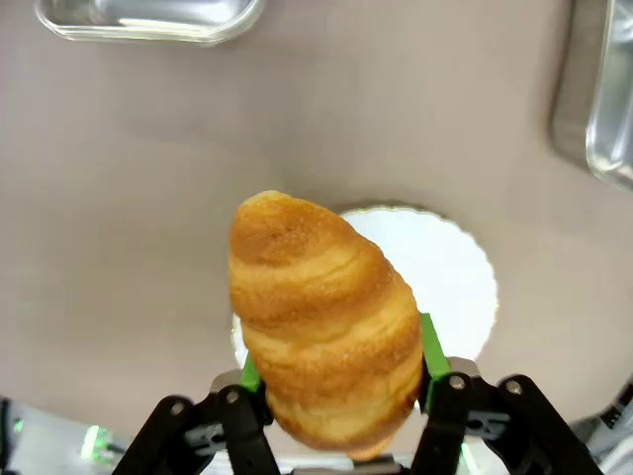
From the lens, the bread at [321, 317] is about 0.092 m away.
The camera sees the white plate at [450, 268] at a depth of 0.268 m.
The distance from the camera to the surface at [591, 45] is 0.177 m.
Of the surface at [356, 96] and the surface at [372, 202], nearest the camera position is the surface at [356, 96].
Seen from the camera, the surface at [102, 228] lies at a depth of 0.229 m.
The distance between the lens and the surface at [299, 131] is 0.221 m.
